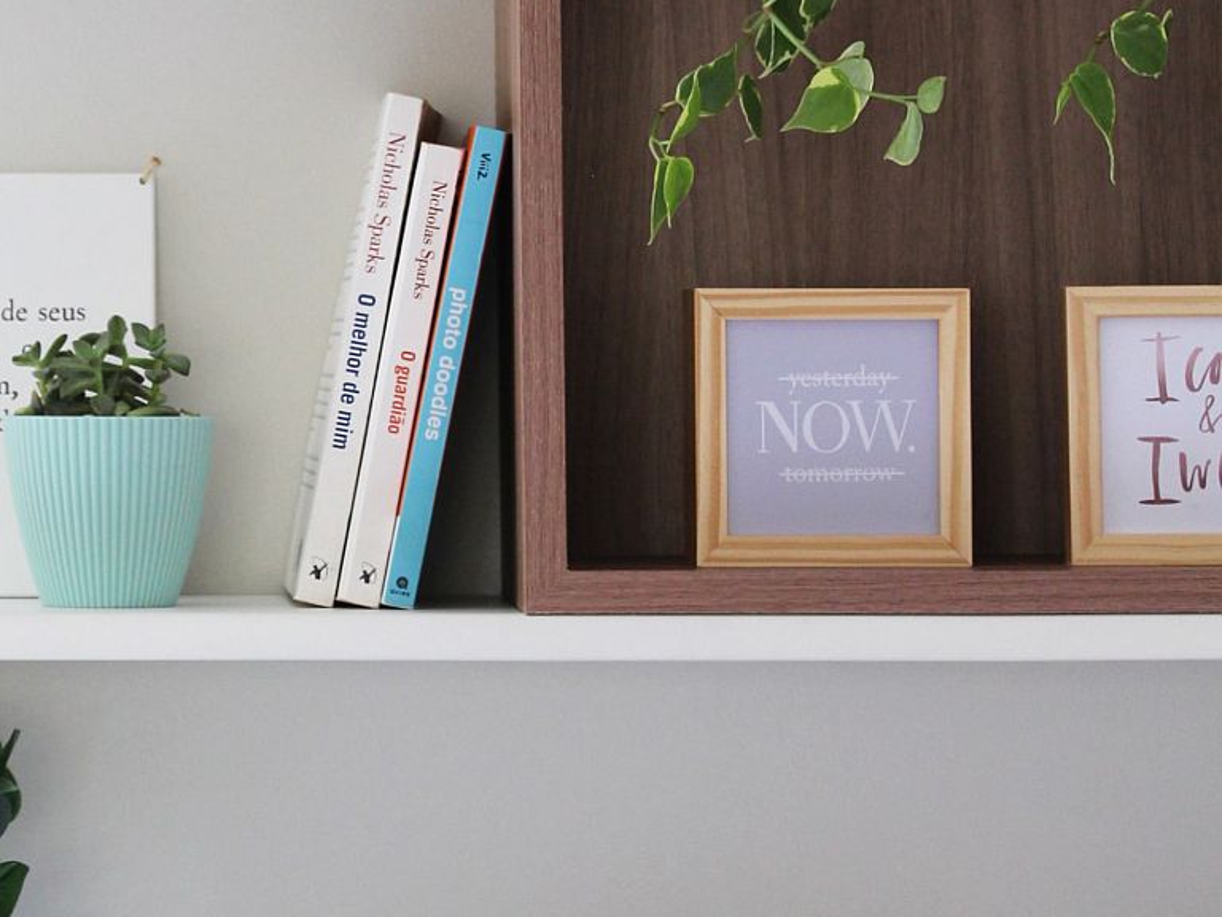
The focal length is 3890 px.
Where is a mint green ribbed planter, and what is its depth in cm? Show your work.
Position in the image: (107, 502)
Endpoints: (3, 454), (193, 535)
Apparent size = sqrt((193 - 3)**2 + (535 - 454)**2) = 207 px
Actual size ~ 9.6 cm
Distance = focal length * actual size / apparent size = 3890 * 9.6 / 207 = 180.4 cm
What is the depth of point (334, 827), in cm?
194.5
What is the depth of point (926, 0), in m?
1.930
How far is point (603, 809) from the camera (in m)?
1.947
